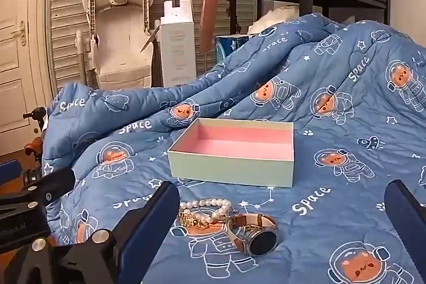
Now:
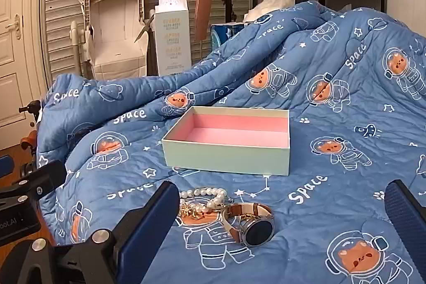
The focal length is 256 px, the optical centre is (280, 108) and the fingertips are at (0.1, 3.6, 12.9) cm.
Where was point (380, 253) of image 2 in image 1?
[382, 264]
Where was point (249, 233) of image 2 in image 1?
[253, 243]
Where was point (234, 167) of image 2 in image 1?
[238, 178]
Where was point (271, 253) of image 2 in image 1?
[274, 263]
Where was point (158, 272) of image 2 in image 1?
[164, 280]
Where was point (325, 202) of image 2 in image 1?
[329, 214]
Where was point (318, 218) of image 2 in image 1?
[321, 229]
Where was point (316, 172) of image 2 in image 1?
[320, 184]
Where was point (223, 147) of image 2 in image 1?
[228, 159]
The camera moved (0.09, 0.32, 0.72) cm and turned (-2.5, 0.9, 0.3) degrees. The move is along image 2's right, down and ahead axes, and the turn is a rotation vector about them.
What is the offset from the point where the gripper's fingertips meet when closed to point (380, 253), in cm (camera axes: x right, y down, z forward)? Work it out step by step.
In image 1: (382, 264)
Lens distortion: too large to triangulate
Depth ~ 23.4 cm
Right of the camera ~ 11.1 cm
Down from the camera ~ 16.1 cm
Offset = (right, down, depth) - fingertips = (11.1, 16.1, 23.4) - (0.1, 3.6, 12.9) = (11.0, 12.5, 10.5) cm
Between the fingers? no
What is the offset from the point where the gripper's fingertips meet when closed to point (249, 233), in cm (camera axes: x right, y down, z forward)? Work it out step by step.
In image 1: (253, 243)
Lens distortion: too large to triangulate
Depth ~ 24.5 cm
Right of the camera ~ -3.2 cm
Down from the camera ~ 13.2 cm
Offset = (right, down, depth) - fingertips = (-3.2, 13.2, 24.5) - (0.1, 3.6, 12.9) = (-3.3, 9.6, 11.6) cm
Between the fingers? no
